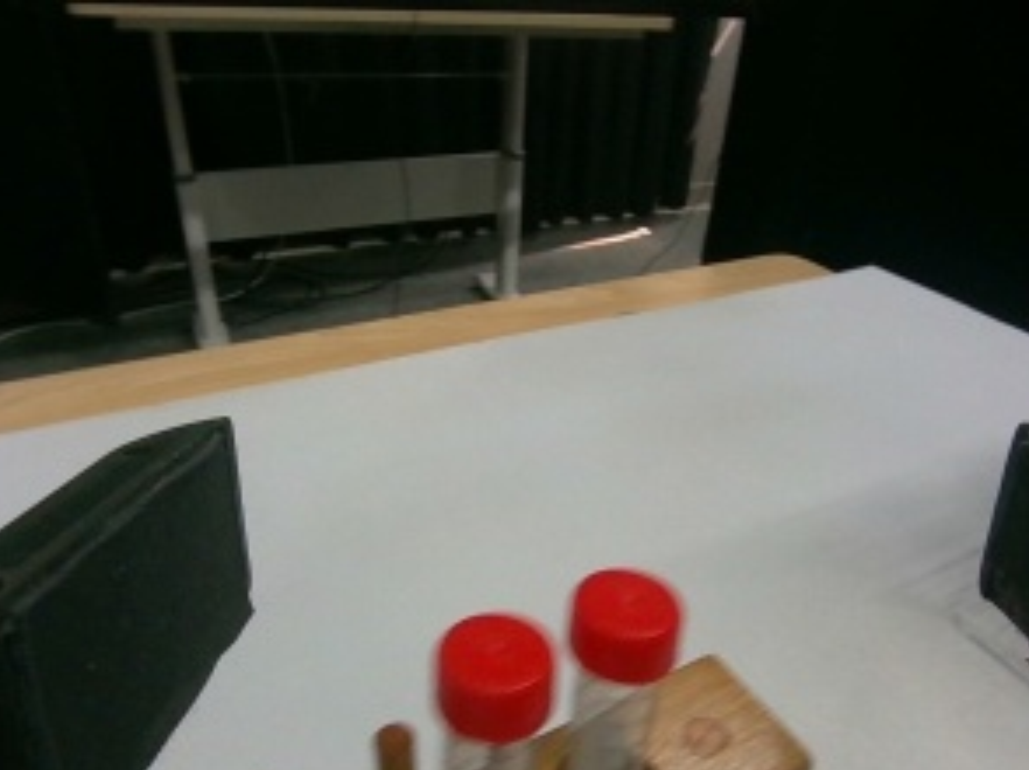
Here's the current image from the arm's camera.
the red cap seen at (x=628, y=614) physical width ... 1.8 centimeters
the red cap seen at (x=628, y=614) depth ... 13.5 centimeters
